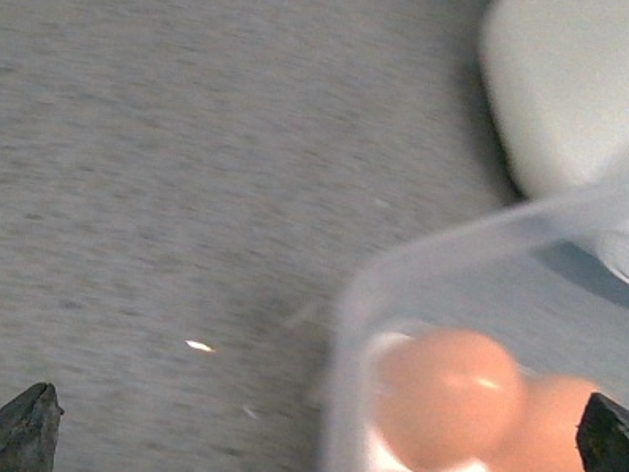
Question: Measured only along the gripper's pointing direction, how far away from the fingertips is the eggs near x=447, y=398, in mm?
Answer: 56 millimetres

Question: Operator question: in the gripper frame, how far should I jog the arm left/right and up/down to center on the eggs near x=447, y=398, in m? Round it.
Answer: right: 0.04 metres, then down: 0.04 metres

